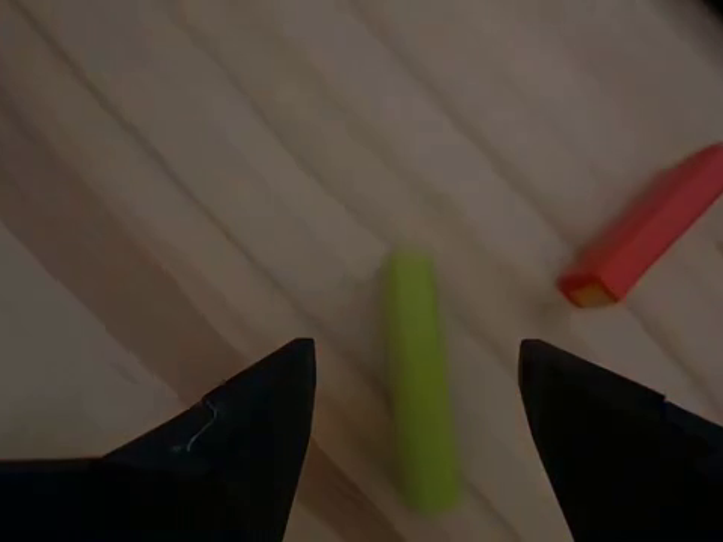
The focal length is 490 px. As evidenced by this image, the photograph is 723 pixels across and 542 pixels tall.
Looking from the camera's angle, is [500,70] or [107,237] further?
[500,70]

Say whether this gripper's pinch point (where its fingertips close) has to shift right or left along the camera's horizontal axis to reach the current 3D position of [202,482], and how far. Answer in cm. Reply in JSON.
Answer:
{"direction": "left", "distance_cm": 3.1}

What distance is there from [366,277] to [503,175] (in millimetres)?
67

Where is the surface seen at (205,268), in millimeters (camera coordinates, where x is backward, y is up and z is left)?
(-165, 1, 52)

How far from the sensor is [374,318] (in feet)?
0.552

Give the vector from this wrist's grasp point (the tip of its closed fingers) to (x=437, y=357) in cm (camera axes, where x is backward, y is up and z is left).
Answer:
(-4.1, -0.8, -1.0)

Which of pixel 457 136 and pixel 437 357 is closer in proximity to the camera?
pixel 437 357

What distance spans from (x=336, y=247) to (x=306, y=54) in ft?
0.247

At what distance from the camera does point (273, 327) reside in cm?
16.4

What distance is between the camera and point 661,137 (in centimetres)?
19.7

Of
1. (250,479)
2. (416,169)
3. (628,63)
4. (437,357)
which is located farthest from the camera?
(628,63)

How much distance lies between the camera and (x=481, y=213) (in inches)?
7.11

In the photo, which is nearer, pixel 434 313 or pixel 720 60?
pixel 434 313

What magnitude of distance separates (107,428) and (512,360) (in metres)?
0.135

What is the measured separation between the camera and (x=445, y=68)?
19.0cm

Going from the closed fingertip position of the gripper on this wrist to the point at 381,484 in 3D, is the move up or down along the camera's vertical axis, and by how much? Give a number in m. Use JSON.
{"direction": "down", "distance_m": 0.051}

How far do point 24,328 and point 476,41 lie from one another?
19.2cm

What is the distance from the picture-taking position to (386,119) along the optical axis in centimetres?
18.3

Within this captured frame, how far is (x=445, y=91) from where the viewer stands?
18.8cm

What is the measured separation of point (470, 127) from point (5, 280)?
16.8cm

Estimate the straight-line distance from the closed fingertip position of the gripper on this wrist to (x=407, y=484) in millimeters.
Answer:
61

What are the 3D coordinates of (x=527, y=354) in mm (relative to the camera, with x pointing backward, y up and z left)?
(-100, -17, -35)

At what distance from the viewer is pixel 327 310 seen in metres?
0.167

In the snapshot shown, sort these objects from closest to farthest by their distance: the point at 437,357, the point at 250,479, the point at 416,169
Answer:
the point at 250,479 → the point at 437,357 → the point at 416,169

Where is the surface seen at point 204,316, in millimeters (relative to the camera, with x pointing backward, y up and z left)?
(-162, -15, 52)

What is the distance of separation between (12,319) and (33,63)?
0.291 feet

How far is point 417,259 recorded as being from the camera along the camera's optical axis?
0.155 meters
